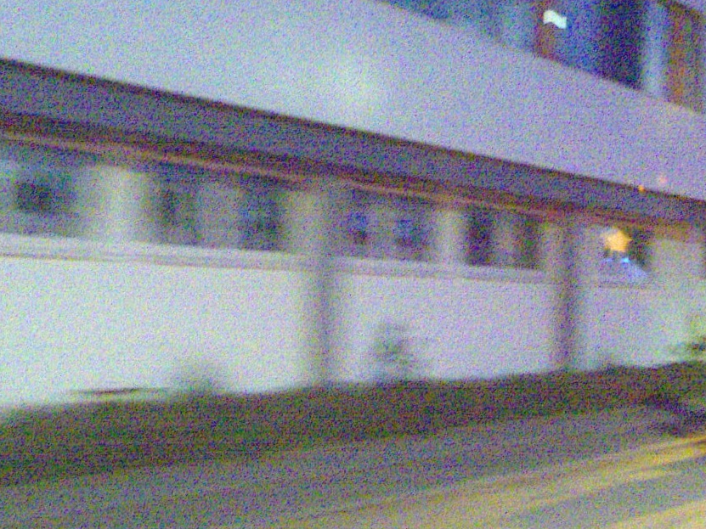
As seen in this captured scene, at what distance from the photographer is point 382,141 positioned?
1091 cm

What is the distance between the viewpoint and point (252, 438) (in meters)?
7.76

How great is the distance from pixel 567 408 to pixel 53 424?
23.0ft

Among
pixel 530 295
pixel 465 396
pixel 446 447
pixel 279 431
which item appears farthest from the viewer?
pixel 530 295

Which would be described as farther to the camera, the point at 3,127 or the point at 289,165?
the point at 289,165

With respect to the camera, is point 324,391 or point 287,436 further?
point 324,391

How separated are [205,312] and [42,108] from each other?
311 cm

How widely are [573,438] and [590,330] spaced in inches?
233

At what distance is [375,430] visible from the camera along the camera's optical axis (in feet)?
29.1

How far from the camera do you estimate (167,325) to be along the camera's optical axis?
31.3ft

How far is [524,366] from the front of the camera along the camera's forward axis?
14227mm

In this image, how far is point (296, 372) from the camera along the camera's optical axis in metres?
10.8

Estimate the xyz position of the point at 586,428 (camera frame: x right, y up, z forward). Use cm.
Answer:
(288, -196, 1057)

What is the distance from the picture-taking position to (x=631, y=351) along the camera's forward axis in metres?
16.6

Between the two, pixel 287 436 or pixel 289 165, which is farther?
pixel 289 165

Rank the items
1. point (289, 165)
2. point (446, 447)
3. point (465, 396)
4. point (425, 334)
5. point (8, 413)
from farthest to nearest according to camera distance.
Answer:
1. point (425, 334)
2. point (289, 165)
3. point (465, 396)
4. point (446, 447)
5. point (8, 413)

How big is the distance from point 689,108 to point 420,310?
23.8ft

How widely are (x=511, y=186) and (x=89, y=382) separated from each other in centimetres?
688

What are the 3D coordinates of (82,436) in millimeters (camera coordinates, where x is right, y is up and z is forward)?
(-2254, -1377, 6853)

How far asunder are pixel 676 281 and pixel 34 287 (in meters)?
13.6

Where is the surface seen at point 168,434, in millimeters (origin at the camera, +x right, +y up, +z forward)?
(-1653, -1462, 7394)

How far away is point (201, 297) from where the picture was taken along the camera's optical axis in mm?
9865

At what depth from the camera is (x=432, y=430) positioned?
375 inches
